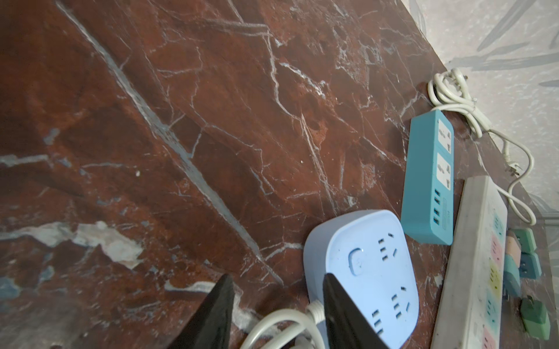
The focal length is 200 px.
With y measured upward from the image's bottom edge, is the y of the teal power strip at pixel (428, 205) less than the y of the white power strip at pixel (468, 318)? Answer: No.
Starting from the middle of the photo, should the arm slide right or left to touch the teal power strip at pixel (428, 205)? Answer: Right.
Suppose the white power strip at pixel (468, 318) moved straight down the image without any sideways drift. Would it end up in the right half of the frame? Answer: Yes.
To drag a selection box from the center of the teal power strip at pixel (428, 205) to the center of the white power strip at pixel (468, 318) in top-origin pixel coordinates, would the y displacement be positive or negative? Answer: Positive.
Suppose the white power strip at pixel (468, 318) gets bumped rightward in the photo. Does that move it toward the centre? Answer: No.
